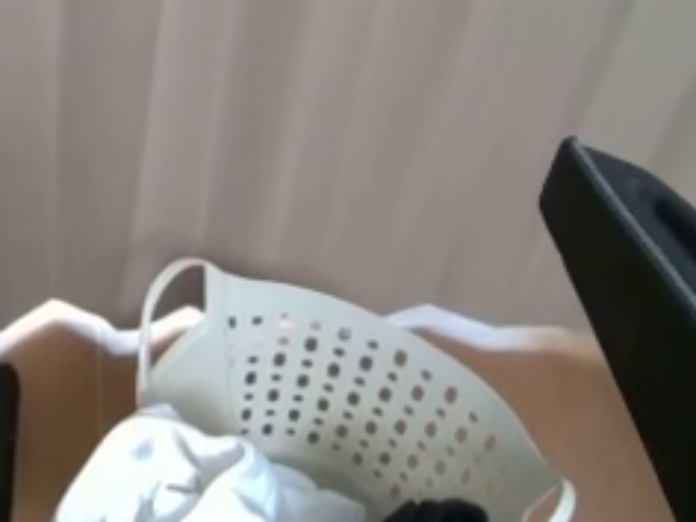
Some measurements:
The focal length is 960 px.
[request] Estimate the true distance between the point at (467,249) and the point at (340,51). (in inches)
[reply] 17.4 inches.
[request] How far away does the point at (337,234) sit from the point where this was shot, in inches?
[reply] 55.0 inches.
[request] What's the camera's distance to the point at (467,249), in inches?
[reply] 58.3 inches.
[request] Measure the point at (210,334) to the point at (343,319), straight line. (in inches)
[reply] 6.3 inches.
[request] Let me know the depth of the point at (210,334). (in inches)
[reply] 44.7 inches.
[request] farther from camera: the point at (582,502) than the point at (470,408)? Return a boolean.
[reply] True
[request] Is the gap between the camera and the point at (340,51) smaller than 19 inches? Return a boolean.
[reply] False
